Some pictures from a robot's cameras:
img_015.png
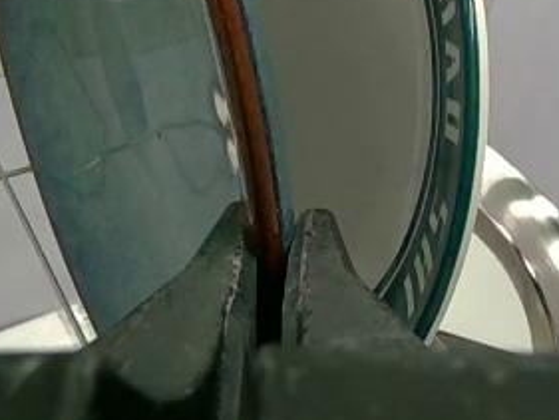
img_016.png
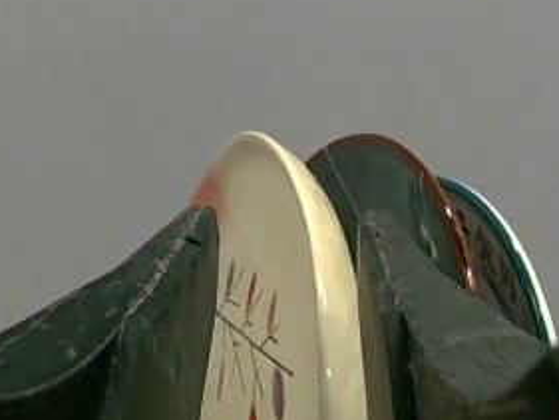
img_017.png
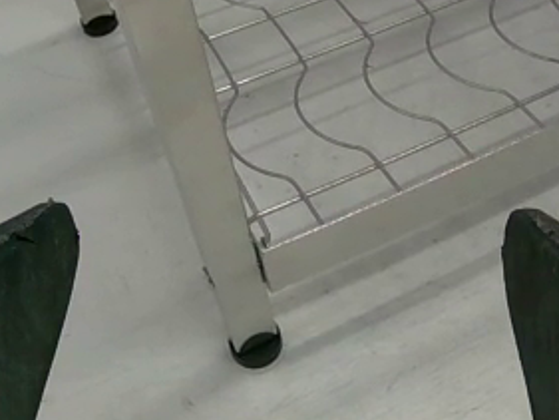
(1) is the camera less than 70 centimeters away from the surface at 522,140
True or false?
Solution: true
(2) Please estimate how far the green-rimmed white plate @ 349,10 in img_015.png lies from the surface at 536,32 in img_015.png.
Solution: 54.6 centimeters
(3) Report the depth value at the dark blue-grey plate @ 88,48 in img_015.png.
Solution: 19.3 centimeters
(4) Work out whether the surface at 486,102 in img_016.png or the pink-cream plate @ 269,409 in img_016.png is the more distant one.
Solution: the surface at 486,102 in img_016.png
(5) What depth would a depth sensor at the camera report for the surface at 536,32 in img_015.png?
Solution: 68.1 centimeters
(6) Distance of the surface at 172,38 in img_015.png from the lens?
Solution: 15.6 centimeters
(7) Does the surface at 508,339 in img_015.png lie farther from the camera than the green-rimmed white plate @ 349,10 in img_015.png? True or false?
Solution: true
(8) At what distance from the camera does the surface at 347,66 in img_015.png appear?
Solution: 19.7 centimeters
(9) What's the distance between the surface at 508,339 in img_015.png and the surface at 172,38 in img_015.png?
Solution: 58.8 centimeters
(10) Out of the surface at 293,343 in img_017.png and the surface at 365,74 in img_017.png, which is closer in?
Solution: the surface at 293,343 in img_017.png
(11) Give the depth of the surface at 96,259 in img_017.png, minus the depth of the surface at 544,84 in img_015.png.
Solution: -29.3 centimeters
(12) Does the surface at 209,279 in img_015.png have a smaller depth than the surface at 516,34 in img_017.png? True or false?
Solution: true
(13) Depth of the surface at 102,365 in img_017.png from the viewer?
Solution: 36.3 centimeters
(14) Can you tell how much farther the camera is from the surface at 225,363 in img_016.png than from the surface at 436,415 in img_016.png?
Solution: 18.5 centimeters
